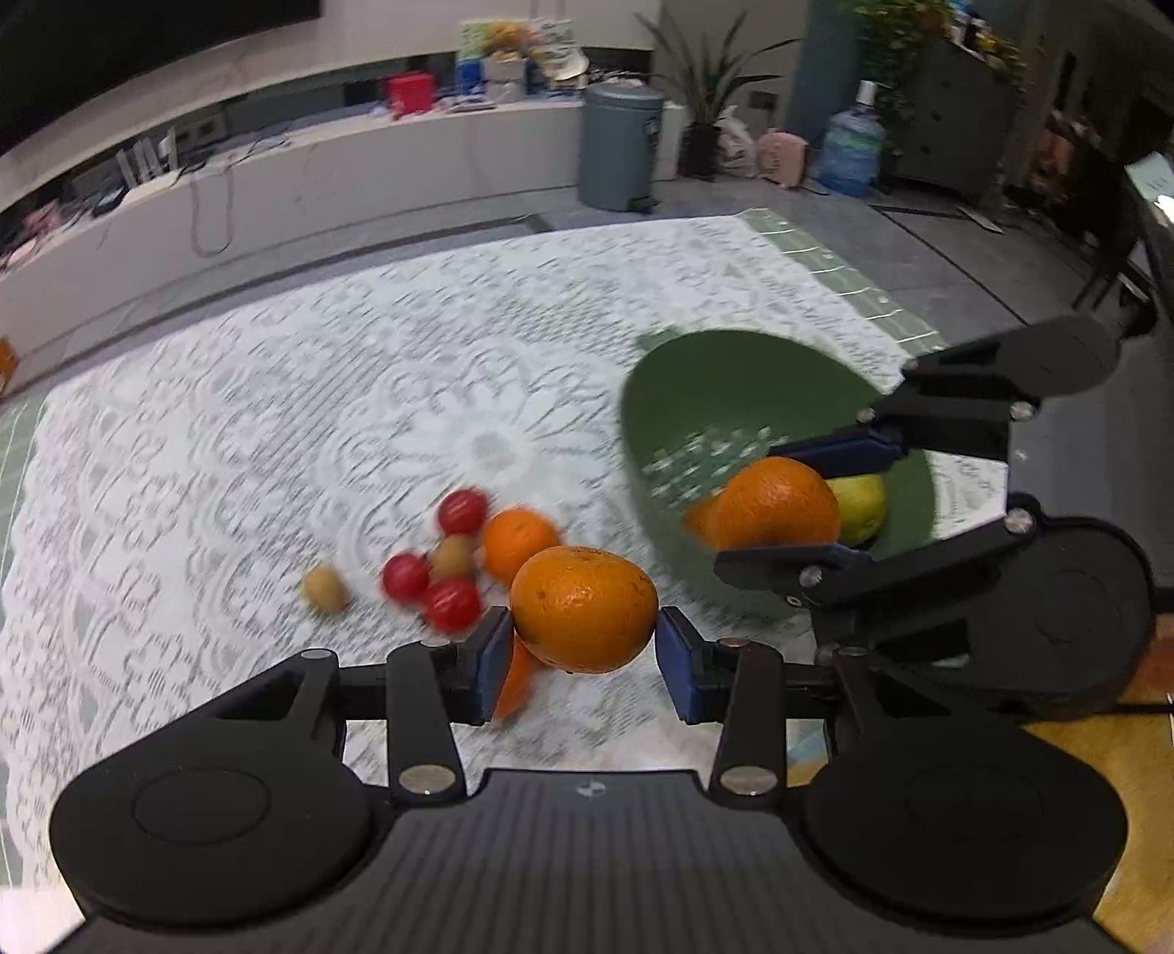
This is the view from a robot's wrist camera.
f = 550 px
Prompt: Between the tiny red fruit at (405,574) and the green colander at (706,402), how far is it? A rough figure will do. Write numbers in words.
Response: twenty-three centimetres

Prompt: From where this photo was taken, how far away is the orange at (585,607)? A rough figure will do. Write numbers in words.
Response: fourteen centimetres

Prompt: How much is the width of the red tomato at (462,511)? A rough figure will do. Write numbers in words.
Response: three centimetres

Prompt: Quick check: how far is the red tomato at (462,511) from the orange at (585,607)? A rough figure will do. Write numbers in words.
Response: nineteen centimetres

